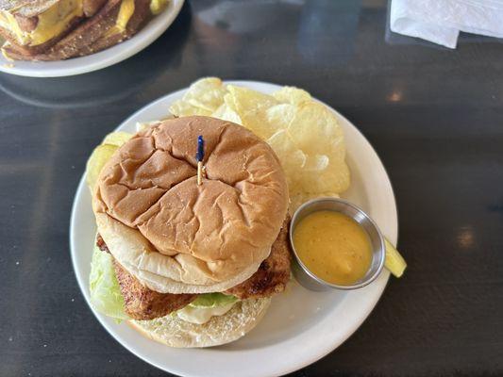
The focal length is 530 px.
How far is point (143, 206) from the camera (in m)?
0.294
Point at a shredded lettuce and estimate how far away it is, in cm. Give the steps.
Position in the image: (106, 286)
Endpoints: (94, 246), (114, 318)
Span in pixels = sqrt((114 - 94)**2 + (318 - 246)**2) = 75 px
Real span ~ 4.8 cm
Depth = focal length * real span / span in pixels = 530 * 4.8 / 75 = 33.9 cm
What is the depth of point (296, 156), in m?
0.374
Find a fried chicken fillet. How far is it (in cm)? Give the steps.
Position in the image: (174, 303)
Endpoints: (125, 297), (289, 269)
Span in pixels = sqrt((289 - 125)**2 + (297 - 269)**2) = 166 px
Real span ~ 10.2 cm
Depth = focal length * real span / span in pixels = 530 * 10.2 / 166 = 32.6 cm
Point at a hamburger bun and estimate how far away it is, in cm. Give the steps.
Position in the image: (189, 211)
Endpoints: (96, 221), (287, 188)
Span in pixels = sqrt((287 - 96)**2 + (221 - 188)**2) = 194 px
Real span ~ 10.8 cm
Depth = focal length * real span / span in pixels = 530 * 10.8 / 194 = 29.5 cm
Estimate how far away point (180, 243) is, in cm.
28.5
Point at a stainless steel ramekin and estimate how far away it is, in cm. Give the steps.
Position in the image: (364, 224)
Endpoints: (301, 205), (374, 279)
Span in pixels = sqrt((374 - 301)**2 + (279 - 205)**2) = 104 px
Real span ~ 7.0 cm
Depth = focal length * real span / span in pixels = 530 * 7.0 / 104 = 35.7 cm
